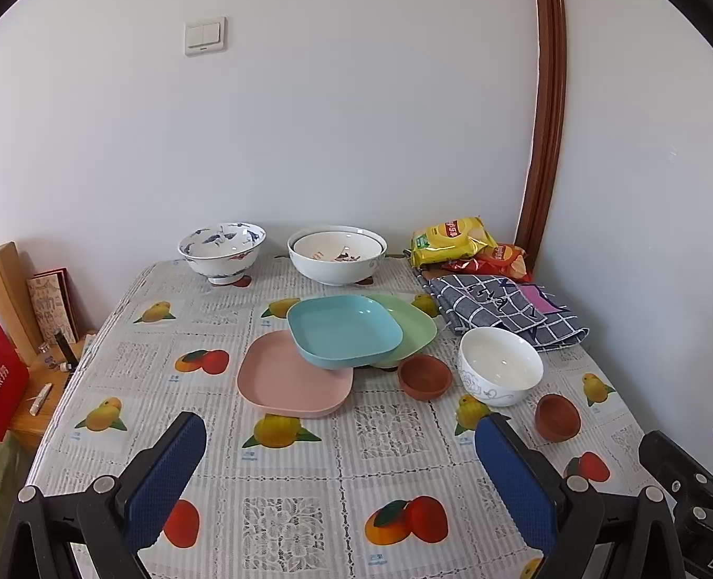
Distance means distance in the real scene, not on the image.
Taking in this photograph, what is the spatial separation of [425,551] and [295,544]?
122 millimetres

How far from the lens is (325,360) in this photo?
356mm

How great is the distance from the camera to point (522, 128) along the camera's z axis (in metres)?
0.68

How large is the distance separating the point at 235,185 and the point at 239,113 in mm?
164

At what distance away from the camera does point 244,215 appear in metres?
0.69

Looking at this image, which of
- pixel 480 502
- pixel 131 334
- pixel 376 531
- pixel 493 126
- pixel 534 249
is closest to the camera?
pixel 376 531

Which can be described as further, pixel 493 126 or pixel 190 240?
pixel 493 126

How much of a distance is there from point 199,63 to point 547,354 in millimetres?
884

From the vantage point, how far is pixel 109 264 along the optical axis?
2.170 ft

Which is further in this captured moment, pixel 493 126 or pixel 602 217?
pixel 493 126

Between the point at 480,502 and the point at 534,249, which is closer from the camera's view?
the point at 480,502

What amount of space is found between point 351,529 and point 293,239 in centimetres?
53.6

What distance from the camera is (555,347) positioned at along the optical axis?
1.578 ft

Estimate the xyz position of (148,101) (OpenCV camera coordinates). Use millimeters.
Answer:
(-445, -432, 513)

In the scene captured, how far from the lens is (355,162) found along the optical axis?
679 mm

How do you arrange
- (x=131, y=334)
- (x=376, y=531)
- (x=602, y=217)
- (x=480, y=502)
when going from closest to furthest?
(x=376, y=531)
(x=480, y=502)
(x=131, y=334)
(x=602, y=217)

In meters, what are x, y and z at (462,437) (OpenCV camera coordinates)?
(0.128, 0.171, 0.339)

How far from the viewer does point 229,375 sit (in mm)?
401

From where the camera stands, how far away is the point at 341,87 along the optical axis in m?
0.59

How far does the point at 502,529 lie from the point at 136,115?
945mm

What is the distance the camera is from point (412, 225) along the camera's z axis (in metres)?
0.77

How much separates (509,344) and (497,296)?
154 mm

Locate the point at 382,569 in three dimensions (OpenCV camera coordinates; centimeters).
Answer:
(2.7, 24.4, 20.5)
